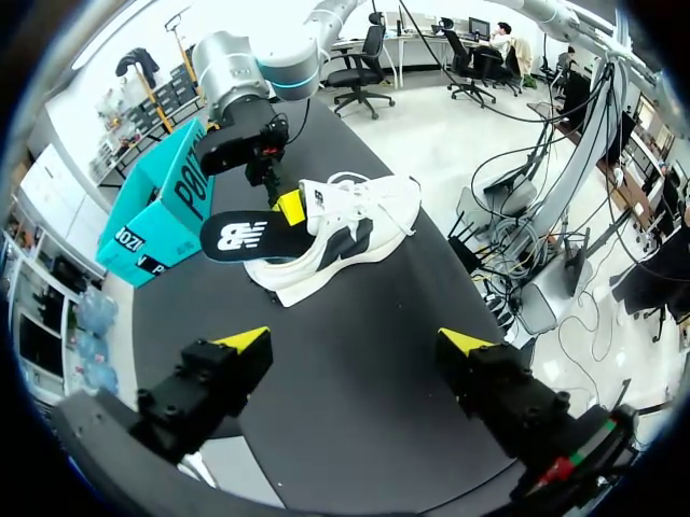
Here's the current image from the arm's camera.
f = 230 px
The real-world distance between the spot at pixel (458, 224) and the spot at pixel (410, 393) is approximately 100.2 centimeters.
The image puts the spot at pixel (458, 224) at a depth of 106.3 centimeters.
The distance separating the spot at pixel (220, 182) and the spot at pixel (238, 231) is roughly 39.1 centimeters.
